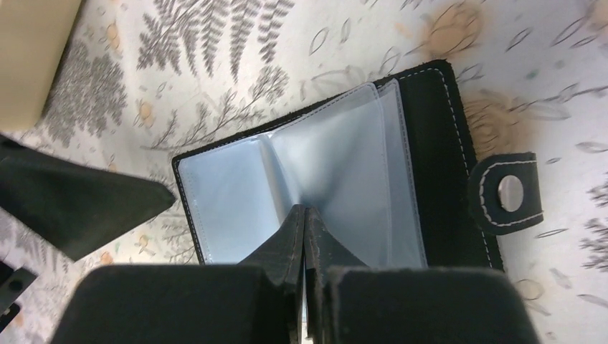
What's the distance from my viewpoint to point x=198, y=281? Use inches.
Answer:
Estimated at 1.3 inches.
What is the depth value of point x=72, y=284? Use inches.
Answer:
Estimated at 11.2 inches.
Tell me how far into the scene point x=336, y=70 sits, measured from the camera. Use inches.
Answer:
It's 5.4 inches away.
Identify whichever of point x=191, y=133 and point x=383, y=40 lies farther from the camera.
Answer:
I think point x=191, y=133.
